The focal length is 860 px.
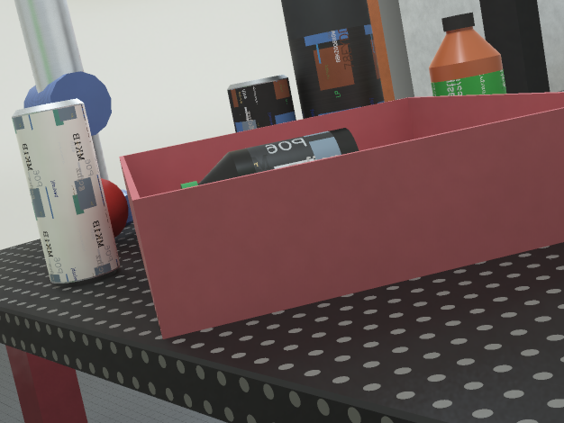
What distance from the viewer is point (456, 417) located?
0.949ft

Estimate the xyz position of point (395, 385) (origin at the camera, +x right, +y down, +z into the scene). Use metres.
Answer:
(0.043, 0.066, 0.326)

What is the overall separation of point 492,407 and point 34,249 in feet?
2.093

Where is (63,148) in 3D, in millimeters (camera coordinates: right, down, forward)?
(-157, -45, 610)

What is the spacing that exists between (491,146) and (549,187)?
0.140 feet

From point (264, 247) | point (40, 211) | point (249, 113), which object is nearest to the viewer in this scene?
point (264, 247)

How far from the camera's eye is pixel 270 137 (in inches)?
33.40

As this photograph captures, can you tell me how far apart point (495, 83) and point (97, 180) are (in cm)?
39.5

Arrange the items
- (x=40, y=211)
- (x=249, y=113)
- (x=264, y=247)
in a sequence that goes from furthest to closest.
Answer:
(x=249, y=113)
(x=40, y=211)
(x=264, y=247)

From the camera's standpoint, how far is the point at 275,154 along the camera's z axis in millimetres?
689

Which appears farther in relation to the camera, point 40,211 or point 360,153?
point 40,211

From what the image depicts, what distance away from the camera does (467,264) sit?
0.478m

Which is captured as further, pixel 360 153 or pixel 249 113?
pixel 249 113

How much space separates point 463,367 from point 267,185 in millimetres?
159

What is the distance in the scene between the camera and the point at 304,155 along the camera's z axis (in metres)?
0.689

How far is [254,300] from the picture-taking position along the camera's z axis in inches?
17.92

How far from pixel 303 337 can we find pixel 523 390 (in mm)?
130

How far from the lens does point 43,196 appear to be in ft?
2.020

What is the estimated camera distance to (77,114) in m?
0.618

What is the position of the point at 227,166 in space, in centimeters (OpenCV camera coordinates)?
(-4.4, -3.6, 68.6)

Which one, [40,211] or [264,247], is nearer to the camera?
[264,247]

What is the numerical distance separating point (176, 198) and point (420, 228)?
0.135 metres

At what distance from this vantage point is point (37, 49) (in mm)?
846
